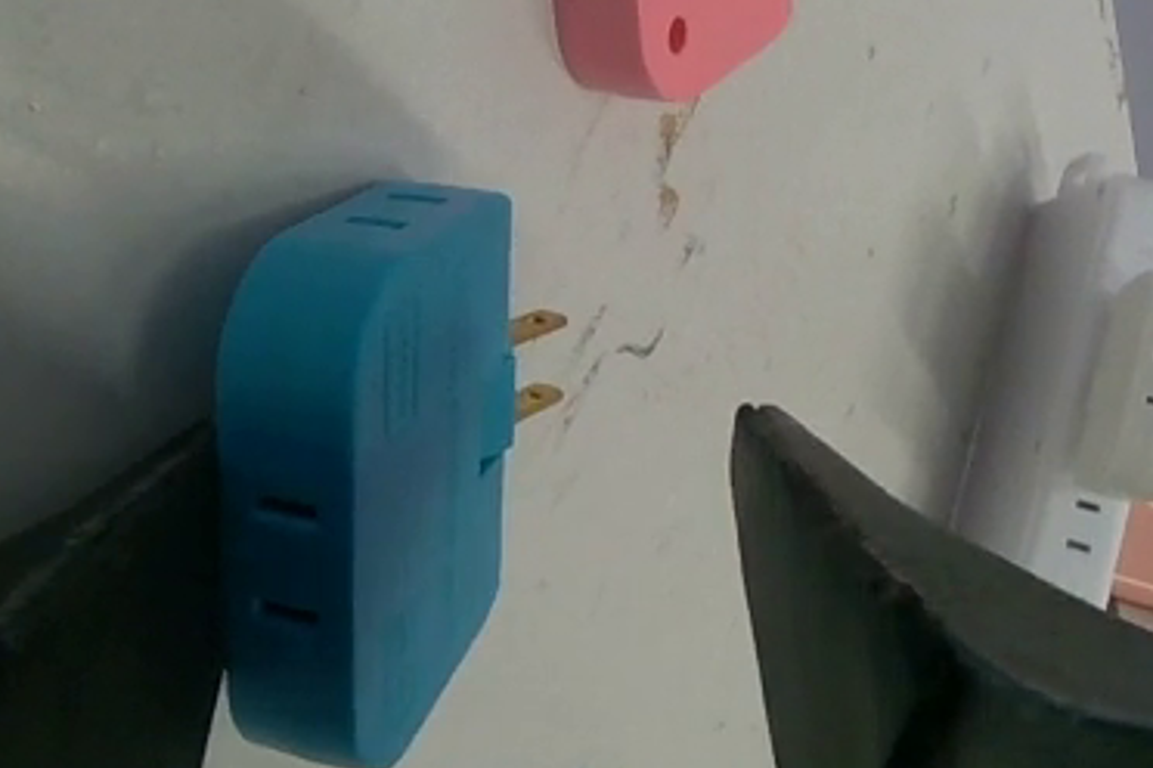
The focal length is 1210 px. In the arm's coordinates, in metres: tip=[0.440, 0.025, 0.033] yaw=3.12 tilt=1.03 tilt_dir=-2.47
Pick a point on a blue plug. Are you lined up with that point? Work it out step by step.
Blue plug: pixel (370, 397)
Where the gripper would land if lowered straight down: (462, 413)
Error right in the image ~ -0.023 m
Error up in the image ~ 0.013 m
Image right, in the arm's axes = (cos(yaw), sin(yaw)) = (cos(3.12), sin(3.12)) = (-1.000, 0.022)
Image up, in the arm's axes = (-sin(yaw), cos(yaw)) = (-0.022, -1.000)
Move = error right * image right + error up * image up = -0.023 * (-1.000, 0.022) + 0.013 * (-0.022, -1.000) = (0.023, -0.014) m
New position = tip + move = (0.440, 0.025) + (0.023, -0.014) = (0.463, 0.011) m
Distance to move = sqrt(0.023**2 + (-0.014)**2) = 0.027 m
Lined up (within 0.02 m)? 0.027 >= 0.02, so no
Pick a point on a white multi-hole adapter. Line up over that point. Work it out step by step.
White multi-hole adapter: pixel (1080, 438)
Where the gripper would land if lowered straight down: (462, 413)
Error right in the image ~ 0.238 m
Error up in the image ~ -0.085 m
Image right, in the arm's axes = (cos(yaw), sin(yaw)) = (cos(3.12), sin(3.12)) = (-1.000, 0.022)
Image up, in the arm's axes = (-sin(yaw), cos(yaw)) = (-0.022, -1.000)
Move = error right * image right + error up * image up = 0.238 * (-1.000, 0.022) + (-0.085) * (-0.022, -1.000) = (-0.236, 0.090) m
New position = tip + move = (0.440, 0.025) + (-0.236, 0.090) = (0.204, 0.115) m
Distance to move = sqrt((-0.236)**2 + 0.090**2) = 0.253 m
Lined up before the move (within 0.02 m)? 0.253 >= 0.02, so no
